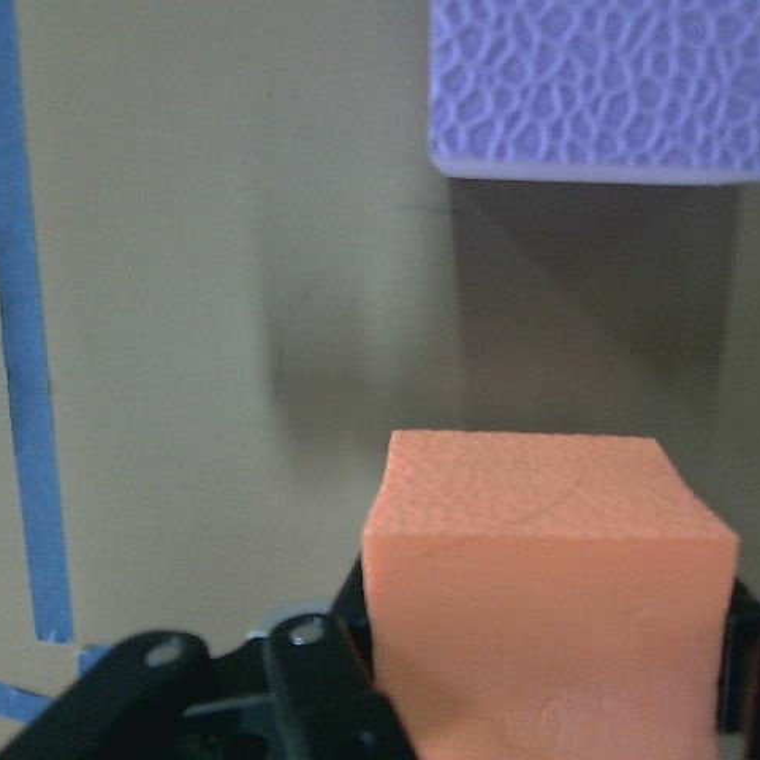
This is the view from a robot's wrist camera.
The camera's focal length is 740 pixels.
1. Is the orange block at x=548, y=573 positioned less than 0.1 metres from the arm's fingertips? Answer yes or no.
yes
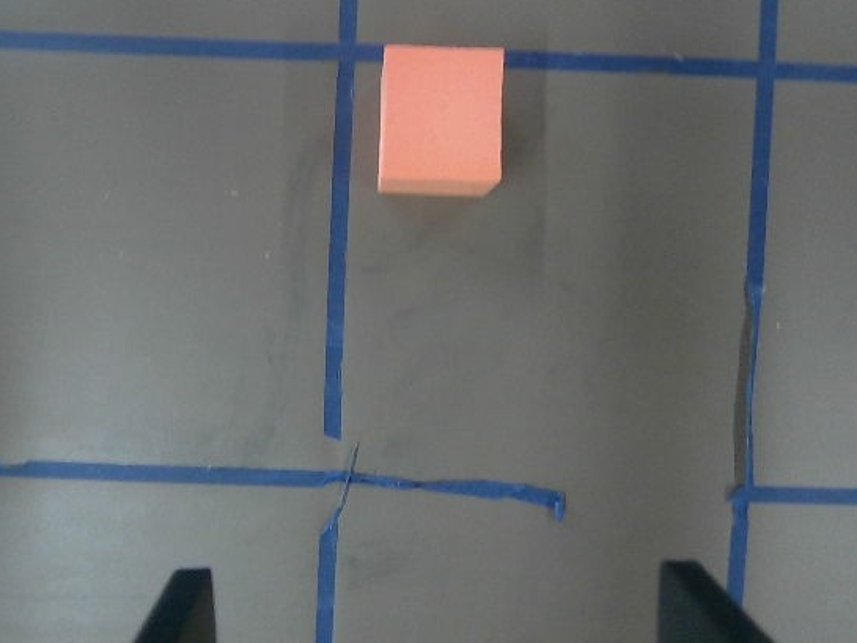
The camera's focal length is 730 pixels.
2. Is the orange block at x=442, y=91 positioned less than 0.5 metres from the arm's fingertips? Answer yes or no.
yes
